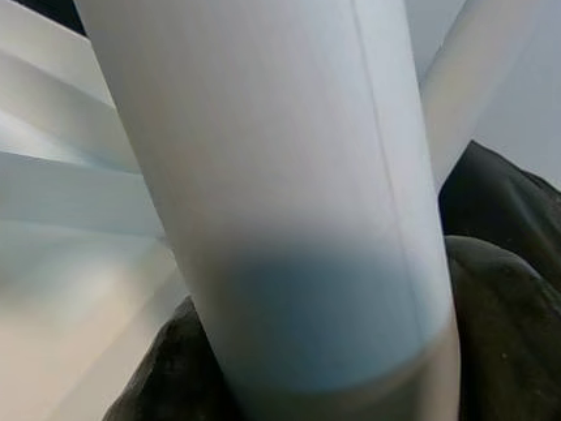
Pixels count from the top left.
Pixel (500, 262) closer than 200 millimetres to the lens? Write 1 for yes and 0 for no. 1
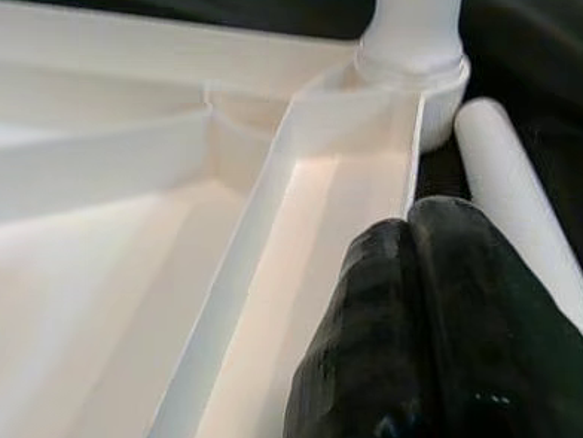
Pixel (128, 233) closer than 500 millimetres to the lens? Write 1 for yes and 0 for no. 1
